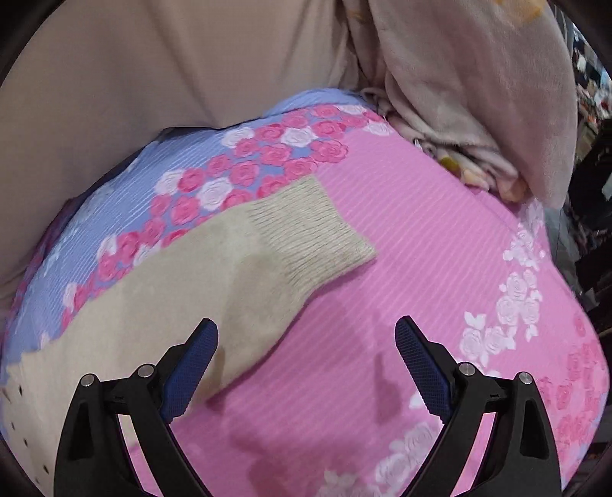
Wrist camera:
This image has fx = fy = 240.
> distance from camera to the point at (249,88) (inches)? No need to be exact. Digits only.
10
> Please report the distance between the lens and the point at (391,257). Use inches. No need to be exact. Digits only.
7
> Camera-to-point at (332,261) range (inches)? No need to be exact. Digits only.
7
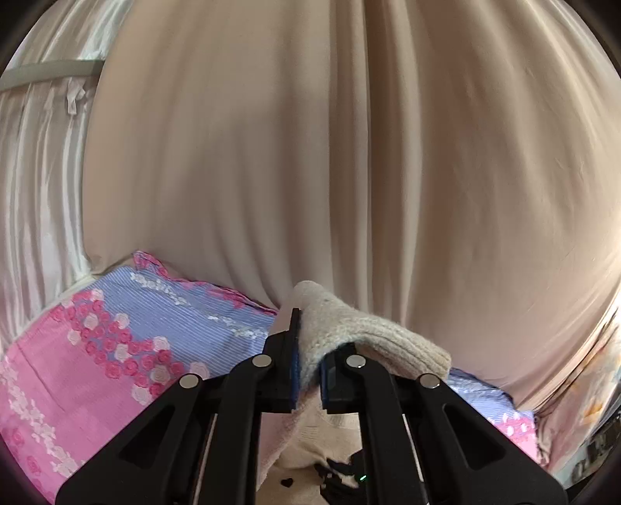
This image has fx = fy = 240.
> distance from camera to the point at (153,169) (inches)? No need to be exact. Digits only.
14
> Please report the distance between the lens and the point at (214,256). Use inches. No need to be exact. Digits only.
19
> Camera-to-point at (145,161) range (inches)? No need to be exact. Digits only.
14
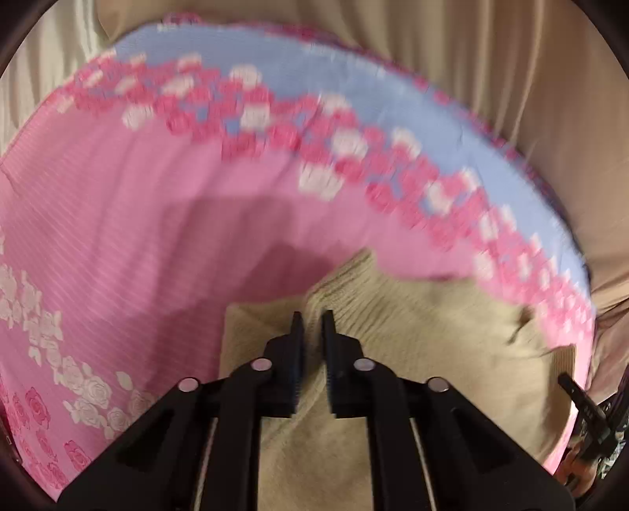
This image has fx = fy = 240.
> distance from camera to the point at (327,106) (inches)? No need to be exact. Digits only.
9
> Please report the distance between the lens and the point at (475,120). Use inches. No need to be exact. Digits only.
13
> Camera-to-point at (157,353) range (inches)? No need to be exact. Digits only.
5
